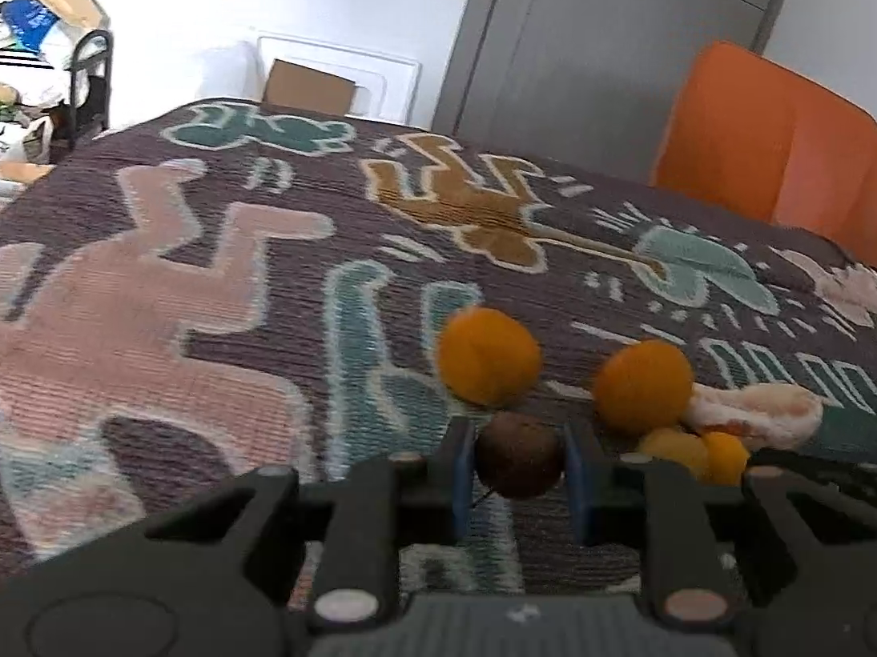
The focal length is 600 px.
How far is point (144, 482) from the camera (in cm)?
14.0
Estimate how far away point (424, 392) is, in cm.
21.2
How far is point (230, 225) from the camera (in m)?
0.27
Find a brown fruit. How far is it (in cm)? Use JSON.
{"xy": [520, 454], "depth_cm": 13.1}
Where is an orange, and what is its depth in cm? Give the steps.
Pixel: (490, 354)
Opposite edges: (438, 336), (536, 381)
Span in the image = √((536 - 438)² + (381 - 336)²) = 108 px
True span ≈ 3.9 cm
Distance from the camera = focal length · true span / span in the image = 600 · 3.9 / 108 = 21.7 cm
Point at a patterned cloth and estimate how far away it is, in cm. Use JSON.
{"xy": [226, 268], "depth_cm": 23.6}
